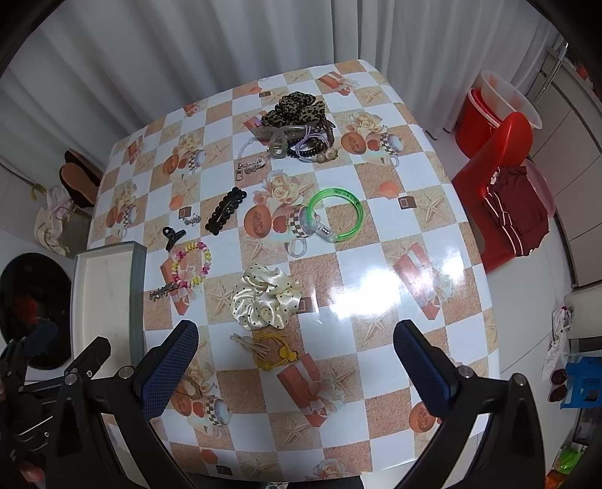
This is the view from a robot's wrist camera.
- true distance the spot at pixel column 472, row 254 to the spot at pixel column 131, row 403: 15.1 in
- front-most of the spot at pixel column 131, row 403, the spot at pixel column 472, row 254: the spot at pixel column 131, row 403
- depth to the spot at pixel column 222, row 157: 15.0 in
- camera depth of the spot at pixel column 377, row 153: 13.3 in
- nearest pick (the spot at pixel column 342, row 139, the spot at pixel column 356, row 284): the spot at pixel column 356, row 284
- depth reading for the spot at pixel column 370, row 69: 15.4 in
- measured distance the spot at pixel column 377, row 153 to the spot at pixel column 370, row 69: 11.1 in
